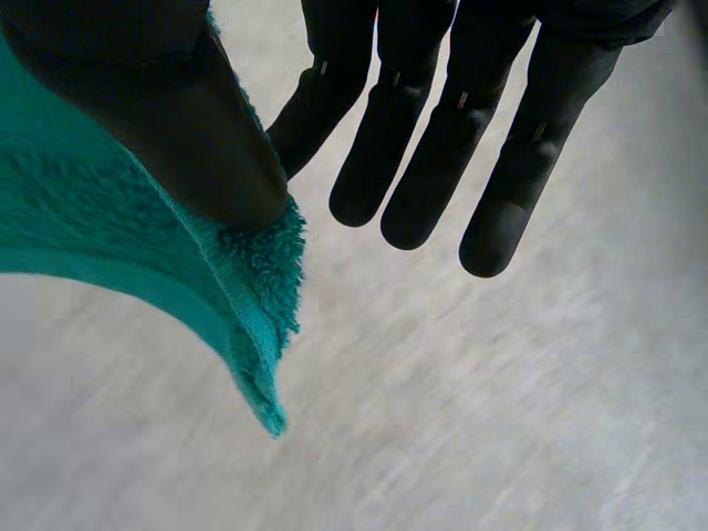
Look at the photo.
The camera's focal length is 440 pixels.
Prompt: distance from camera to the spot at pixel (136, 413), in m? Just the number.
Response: 0.473

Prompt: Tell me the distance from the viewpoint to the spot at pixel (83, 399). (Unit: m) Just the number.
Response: 0.450

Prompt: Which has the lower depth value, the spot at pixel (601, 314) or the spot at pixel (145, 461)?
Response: spot at pixel (145, 461)

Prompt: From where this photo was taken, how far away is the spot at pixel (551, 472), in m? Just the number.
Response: 0.790

